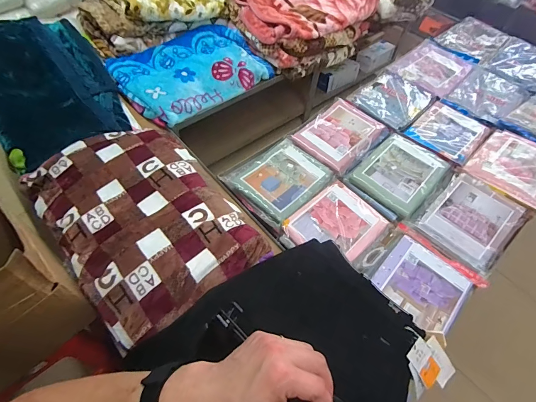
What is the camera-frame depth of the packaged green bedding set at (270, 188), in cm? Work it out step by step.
Edge pixels: (256, 213), (318, 160)
Real size across the line of sight ≈ 31.6 cm
Size in the image = √((318 - 256)² + (213 - 160)²) = 82 px
Focal length ≈ 320 px
Distance from the camera = focal length × real size / size in the image = 320 × 31.6 / 82 = 123.3 cm
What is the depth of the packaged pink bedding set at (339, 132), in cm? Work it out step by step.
Edge pixels: (291, 139), (388, 130)
Real size across the line of sight ≈ 42.1 cm
Size in the image = √((388 - 291)² + (139 - 130)²) = 97 px
Distance from the camera = focal length × real size / size in the image = 320 × 42.1 / 97 = 138.9 cm
